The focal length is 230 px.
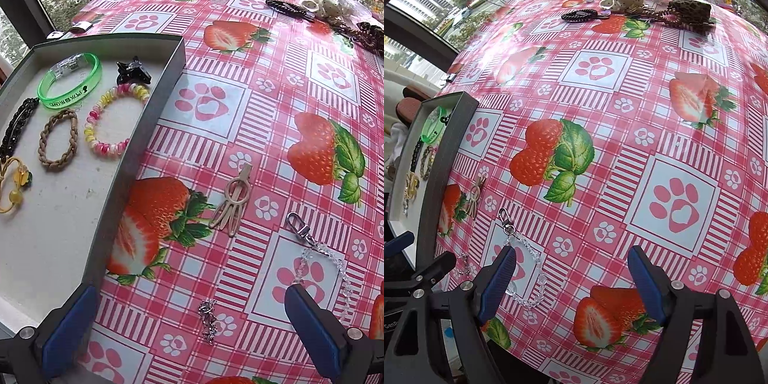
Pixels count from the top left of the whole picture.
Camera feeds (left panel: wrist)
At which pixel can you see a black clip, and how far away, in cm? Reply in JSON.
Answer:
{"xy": [17, 127], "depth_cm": 18.5}

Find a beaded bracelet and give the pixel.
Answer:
(112, 120)

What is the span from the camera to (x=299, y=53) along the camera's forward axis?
0.223 meters

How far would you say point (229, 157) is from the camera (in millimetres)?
181

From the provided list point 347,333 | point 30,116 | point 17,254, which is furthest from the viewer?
point 30,116

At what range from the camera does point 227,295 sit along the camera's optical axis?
0.500 ft

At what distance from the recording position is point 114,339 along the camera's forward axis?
0.142 metres

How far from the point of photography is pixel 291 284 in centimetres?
15.1

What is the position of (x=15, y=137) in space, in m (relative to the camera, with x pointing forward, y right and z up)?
(0.184, -0.188, 0.066)

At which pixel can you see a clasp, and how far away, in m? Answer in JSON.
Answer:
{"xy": [303, 230], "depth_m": 0.159}

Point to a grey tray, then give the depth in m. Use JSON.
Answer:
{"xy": [149, 116], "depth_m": 0.166}

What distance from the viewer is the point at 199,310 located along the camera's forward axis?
14.6 cm

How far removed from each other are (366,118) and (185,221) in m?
0.238

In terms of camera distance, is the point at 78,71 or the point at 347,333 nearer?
the point at 347,333

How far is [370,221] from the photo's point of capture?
0.536ft

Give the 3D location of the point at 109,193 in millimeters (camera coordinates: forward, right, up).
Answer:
(135, -52, 0)

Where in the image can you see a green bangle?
[69,80]

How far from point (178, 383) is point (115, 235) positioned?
0.130m

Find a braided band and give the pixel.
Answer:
(59, 140)

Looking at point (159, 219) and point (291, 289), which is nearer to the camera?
point (291, 289)

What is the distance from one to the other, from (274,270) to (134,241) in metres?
0.110

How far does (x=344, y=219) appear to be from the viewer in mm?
164

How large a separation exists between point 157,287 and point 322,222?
14.2 cm
